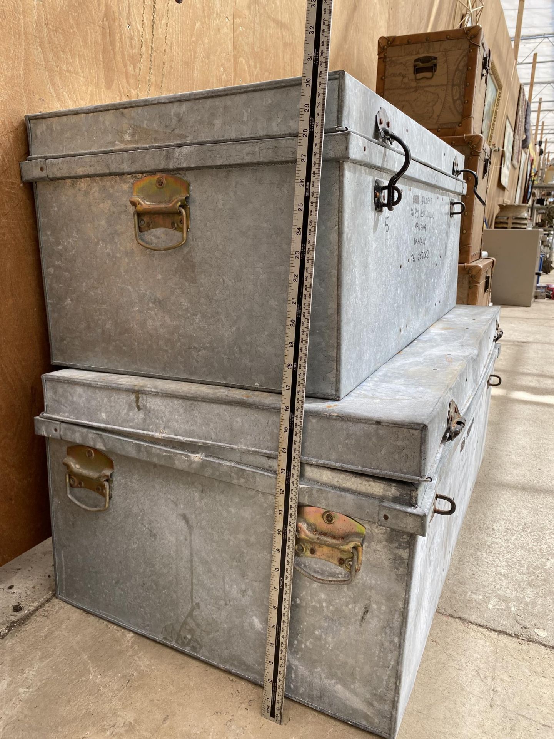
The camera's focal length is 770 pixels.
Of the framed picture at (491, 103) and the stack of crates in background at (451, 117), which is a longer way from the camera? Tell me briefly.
The framed picture.

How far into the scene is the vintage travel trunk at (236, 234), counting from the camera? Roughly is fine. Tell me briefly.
Close to 97 cm.

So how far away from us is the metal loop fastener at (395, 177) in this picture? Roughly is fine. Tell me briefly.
Somewhere near 99 cm.

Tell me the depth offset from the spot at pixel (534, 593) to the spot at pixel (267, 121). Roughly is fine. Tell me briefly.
Approximately -24 cm.

